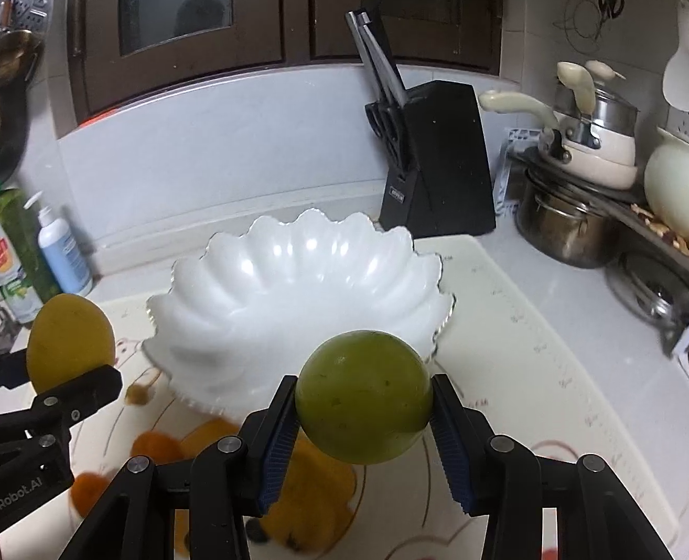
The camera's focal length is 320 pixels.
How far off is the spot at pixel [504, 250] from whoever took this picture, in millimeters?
451 millimeters

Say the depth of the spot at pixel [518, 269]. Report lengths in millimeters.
413 millimeters

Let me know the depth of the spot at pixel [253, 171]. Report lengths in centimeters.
45.3 centimeters

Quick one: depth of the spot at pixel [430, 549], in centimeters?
15.8 centimeters

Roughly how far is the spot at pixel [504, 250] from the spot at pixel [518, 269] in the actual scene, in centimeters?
4.8 centimeters

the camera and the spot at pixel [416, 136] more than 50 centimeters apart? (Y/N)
N

